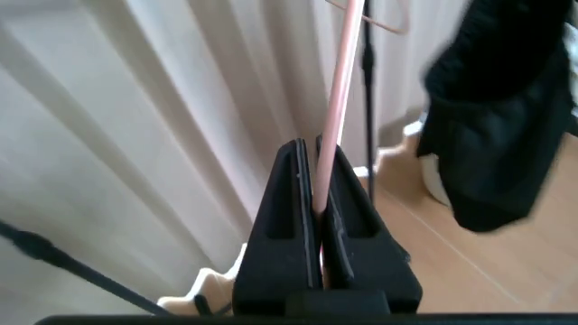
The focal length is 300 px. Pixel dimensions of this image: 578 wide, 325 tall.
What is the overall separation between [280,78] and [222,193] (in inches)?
16.36

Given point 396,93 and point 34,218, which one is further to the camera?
point 396,93

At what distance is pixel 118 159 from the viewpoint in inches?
29.22

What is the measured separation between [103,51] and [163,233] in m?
0.60

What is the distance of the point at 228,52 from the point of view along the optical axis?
75.5 centimetres

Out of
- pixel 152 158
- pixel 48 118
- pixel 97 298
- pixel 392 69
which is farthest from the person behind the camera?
pixel 392 69

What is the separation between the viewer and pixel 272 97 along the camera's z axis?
2.953 ft

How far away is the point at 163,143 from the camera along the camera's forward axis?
2.597ft

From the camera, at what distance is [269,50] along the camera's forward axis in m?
0.83

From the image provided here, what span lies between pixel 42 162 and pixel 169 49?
381 mm

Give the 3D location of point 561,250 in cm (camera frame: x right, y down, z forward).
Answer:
(98.2, 32.3, 107.0)

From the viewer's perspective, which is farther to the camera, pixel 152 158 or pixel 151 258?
pixel 151 258

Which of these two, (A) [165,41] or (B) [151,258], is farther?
(B) [151,258]

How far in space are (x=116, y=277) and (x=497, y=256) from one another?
4.433 ft

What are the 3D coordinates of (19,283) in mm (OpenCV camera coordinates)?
(-713, 323, 782)

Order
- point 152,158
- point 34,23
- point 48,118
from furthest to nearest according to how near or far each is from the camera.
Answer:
1. point 152,158
2. point 48,118
3. point 34,23

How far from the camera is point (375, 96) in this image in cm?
120.7

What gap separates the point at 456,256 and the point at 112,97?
123.9 centimetres

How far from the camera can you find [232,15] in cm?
68.5

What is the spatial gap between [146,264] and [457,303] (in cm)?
107.9

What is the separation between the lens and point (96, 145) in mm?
701

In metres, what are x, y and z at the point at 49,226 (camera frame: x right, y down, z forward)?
(-0.613, 0.167, 0.754)

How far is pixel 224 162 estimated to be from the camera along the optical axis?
831 millimetres
